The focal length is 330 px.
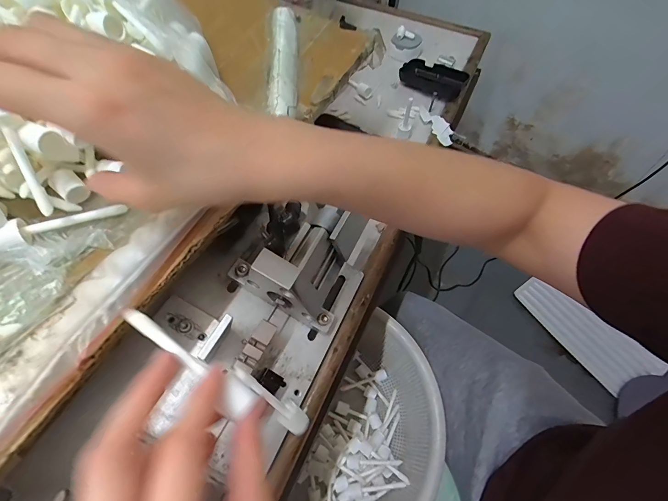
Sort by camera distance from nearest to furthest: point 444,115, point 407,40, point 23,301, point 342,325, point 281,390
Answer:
point 23,301 → point 281,390 → point 342,325 → point 444,115 → point 407,40

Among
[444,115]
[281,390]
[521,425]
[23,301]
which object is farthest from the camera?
[444,115]

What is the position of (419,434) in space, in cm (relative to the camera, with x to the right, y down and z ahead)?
(12.7, 27.5, 49.1)

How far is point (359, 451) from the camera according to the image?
0.493m

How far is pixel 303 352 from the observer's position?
0.315 m

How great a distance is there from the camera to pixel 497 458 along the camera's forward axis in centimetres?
38.3

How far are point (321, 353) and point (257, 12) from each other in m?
0.381

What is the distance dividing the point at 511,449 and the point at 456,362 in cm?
12.0

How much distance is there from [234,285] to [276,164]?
0.172 meters

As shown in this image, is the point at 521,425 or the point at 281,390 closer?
the point at 281,390

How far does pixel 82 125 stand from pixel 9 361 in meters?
0.144

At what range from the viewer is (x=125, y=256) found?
0.217m

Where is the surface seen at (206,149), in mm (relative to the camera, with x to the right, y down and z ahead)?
(-62, -49, 159)

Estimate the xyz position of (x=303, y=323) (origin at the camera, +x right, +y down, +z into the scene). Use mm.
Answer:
(-31, 72, 323)

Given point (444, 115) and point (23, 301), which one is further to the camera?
point (444, 115)

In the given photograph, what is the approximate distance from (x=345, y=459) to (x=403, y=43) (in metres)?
0.712

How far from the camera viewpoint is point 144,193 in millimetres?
168

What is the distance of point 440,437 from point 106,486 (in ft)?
1.449

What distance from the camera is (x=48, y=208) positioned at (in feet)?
0.719

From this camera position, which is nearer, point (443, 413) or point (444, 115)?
point (443, 413)

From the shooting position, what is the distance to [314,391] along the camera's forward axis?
0.308 meters

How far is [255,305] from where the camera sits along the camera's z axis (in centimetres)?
31.6

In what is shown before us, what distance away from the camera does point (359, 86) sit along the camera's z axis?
1.809 feet
